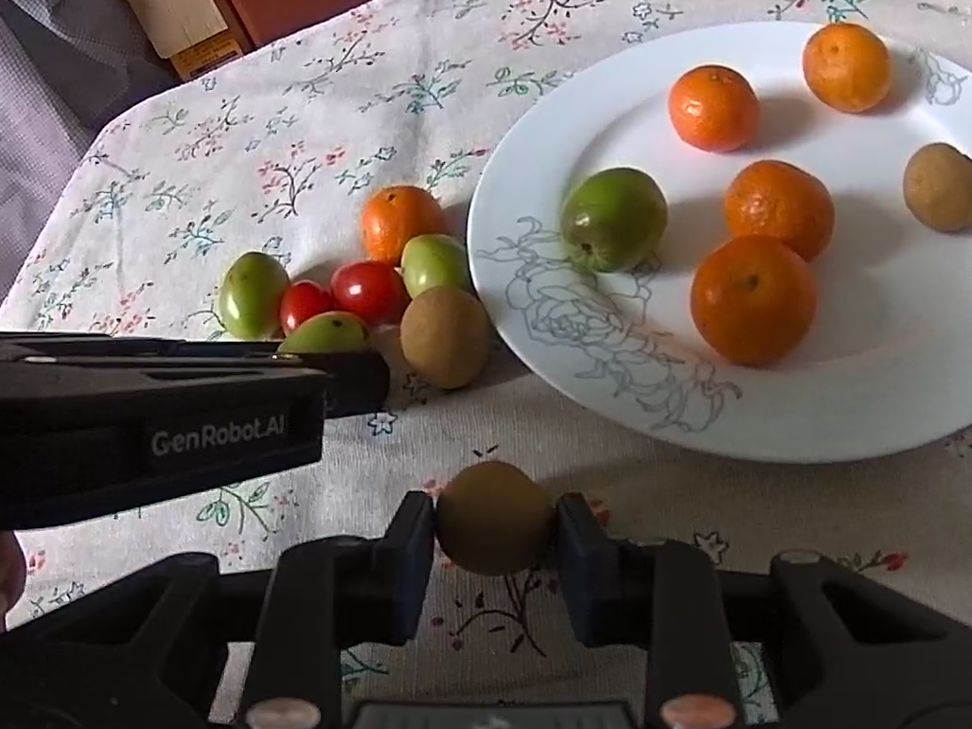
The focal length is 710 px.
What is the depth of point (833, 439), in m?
0.149
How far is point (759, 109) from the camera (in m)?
0.243
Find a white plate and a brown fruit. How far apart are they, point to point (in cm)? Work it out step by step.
White plate: at (971, 370), depth ≈ 14.8 cm
Brown fruit: at (497, 514), depth ≈ 13.1 cm
Offset across the image ≈ 12.3 cm
Depth offset = 14.8 - 13.1 = 1.7 cm
Distance = √(offset across the image² + depth offset²) = √(12.3² + 1.7²) = 12.4 cm
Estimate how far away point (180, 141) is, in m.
0.394
